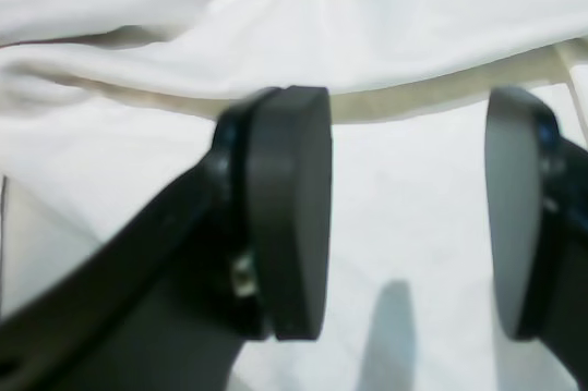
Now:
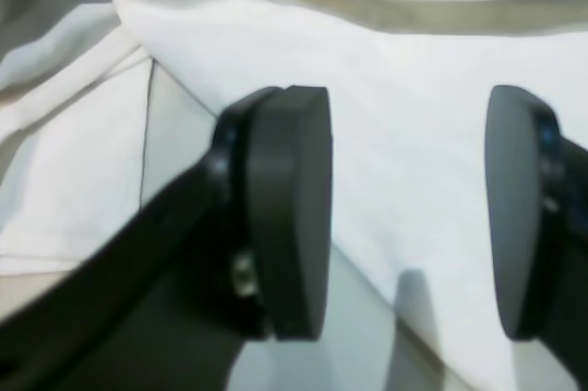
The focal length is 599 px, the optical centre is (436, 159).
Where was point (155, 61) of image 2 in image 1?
[4, 175]
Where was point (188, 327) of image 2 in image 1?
on the gripper
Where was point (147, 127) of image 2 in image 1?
[0, 247]
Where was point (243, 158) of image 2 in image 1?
on the gripper
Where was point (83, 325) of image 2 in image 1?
on the gripper
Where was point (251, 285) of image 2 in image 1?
on the gripper
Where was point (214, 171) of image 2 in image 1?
on the gripper
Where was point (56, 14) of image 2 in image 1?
out of view
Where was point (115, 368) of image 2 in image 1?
on the gripper
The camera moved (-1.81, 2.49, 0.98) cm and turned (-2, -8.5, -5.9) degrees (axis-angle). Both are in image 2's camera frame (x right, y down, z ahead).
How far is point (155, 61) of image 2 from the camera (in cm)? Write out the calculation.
Match in image 1: (4, 175)
Lens distortion: small
Without the rotation = (4, 175) rotated by (2, 8.5, 5.9) degrees = (128, 117)
Shift in y = 117 - 61 = 56 px
Pixels from centre = 117 - 159 = -42 px
Depth = (focal length × move down - pixels from centre × move ahead) / shift = (599 × 2.49 - (-42) × 0.98) / 56 = (1491.51 - (-41.16)) / 56 = 1532.67 / 56 = 27.4 cm
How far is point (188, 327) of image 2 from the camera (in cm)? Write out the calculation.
Match in image 1: it moves with the camera, so can't triangulate
Estimated depth ≈ 7.8 cm
